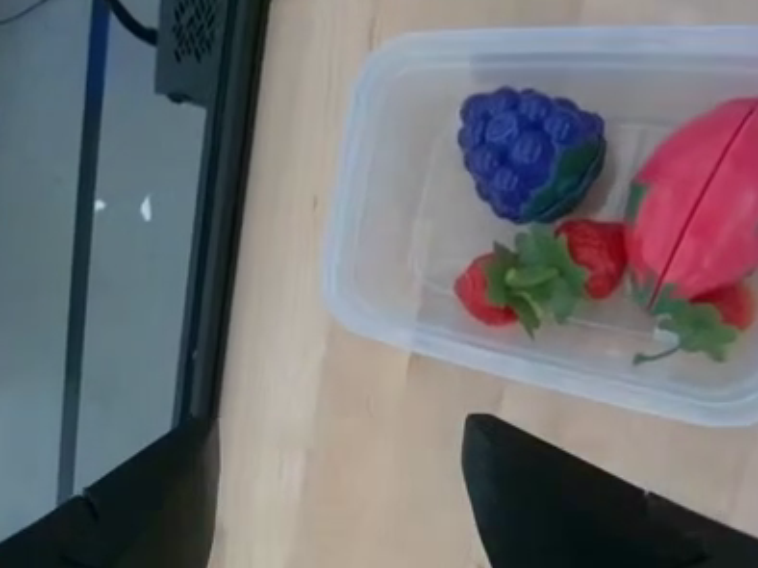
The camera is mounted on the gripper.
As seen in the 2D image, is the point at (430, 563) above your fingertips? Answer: Nope.
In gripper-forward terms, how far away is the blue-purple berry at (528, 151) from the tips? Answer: About 13.6cm, forward only.
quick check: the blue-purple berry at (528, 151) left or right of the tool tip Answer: Going by the photo, right.
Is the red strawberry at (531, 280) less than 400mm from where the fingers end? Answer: Yep
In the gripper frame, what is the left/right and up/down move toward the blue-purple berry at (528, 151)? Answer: Go 7.5cm to the right and 4.3cm up.
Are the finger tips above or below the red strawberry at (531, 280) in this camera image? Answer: In the camera image, the finger tips are below the red strawberry at (531, 280).
